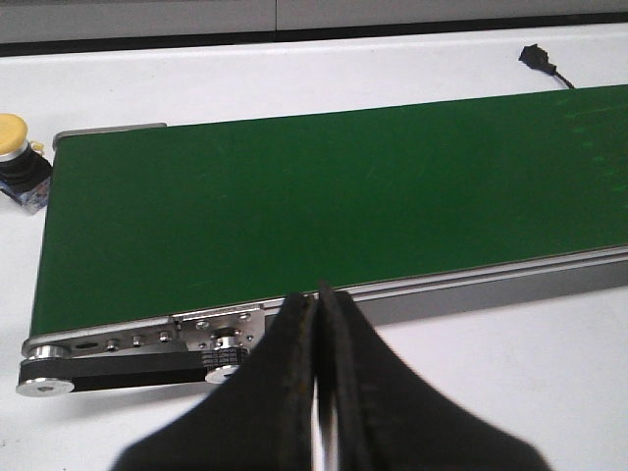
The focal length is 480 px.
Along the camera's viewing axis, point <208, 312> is 28.1 centimetres out.
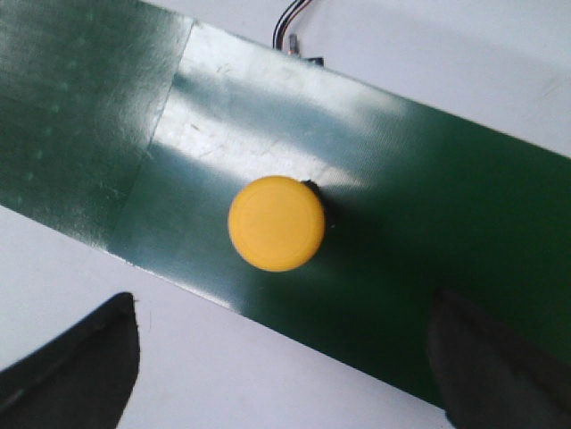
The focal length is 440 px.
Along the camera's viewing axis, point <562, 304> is 22.5 centimetres out.
